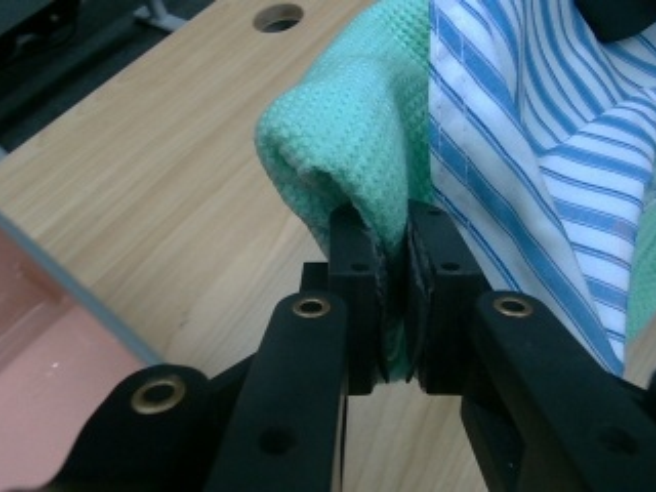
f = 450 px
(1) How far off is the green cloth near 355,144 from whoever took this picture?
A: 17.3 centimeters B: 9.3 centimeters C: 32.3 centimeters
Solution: B
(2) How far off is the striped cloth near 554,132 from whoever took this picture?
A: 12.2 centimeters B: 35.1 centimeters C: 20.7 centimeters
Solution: A
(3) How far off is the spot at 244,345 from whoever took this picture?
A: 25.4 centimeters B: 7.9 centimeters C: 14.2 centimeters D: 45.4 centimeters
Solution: A
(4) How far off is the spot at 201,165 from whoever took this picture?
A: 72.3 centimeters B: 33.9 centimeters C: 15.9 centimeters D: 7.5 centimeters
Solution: B
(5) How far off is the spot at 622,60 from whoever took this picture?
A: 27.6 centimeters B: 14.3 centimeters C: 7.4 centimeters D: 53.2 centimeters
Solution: B
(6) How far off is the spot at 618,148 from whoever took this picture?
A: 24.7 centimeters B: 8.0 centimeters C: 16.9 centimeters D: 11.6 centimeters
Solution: D
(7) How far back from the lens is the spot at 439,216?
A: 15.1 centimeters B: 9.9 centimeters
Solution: B
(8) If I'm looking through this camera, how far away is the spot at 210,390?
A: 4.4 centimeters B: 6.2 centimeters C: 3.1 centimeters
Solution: B
